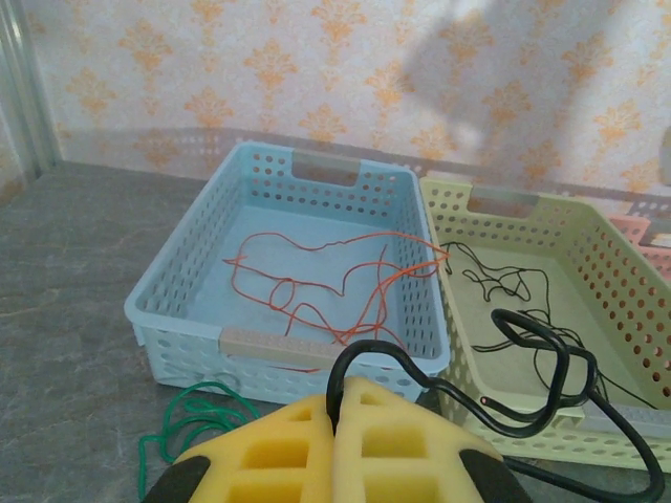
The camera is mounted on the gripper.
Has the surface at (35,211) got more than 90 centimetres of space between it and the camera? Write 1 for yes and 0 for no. 0
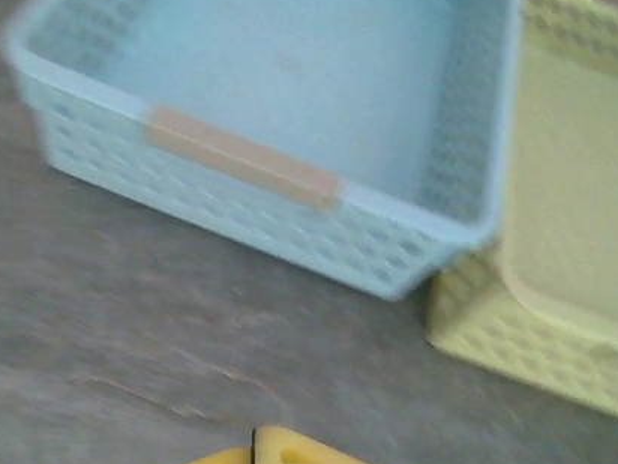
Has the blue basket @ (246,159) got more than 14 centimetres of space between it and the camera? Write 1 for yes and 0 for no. 1
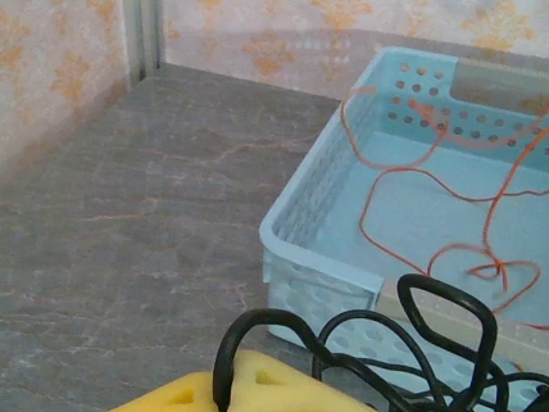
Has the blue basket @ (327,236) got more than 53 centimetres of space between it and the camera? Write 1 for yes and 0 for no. 0
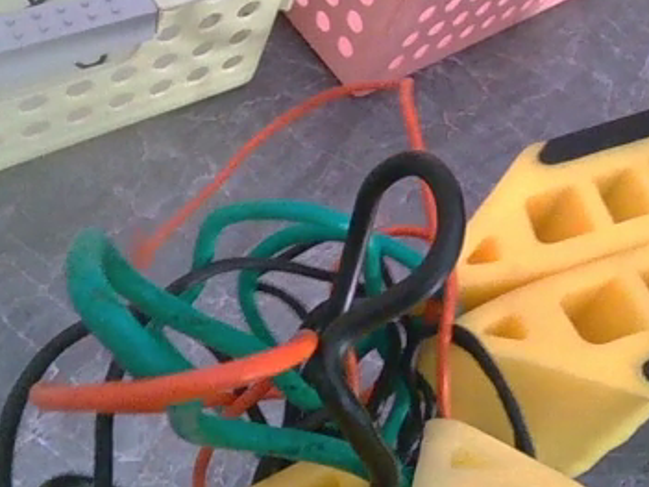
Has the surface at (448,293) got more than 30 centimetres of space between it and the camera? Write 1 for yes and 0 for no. 0
